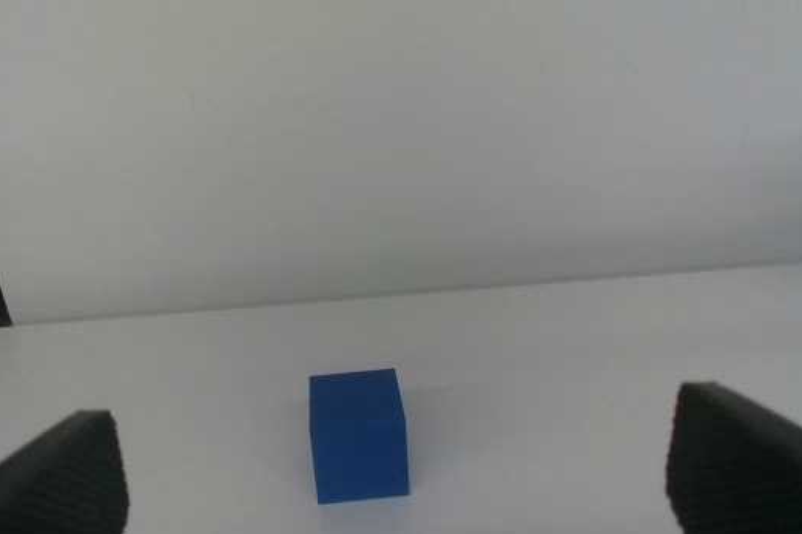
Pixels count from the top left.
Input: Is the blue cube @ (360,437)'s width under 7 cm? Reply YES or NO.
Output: YES
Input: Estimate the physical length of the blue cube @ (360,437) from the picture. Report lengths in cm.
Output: Around 6.8 cm long.
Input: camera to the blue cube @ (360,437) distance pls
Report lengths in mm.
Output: Somewhere near 355 mm.
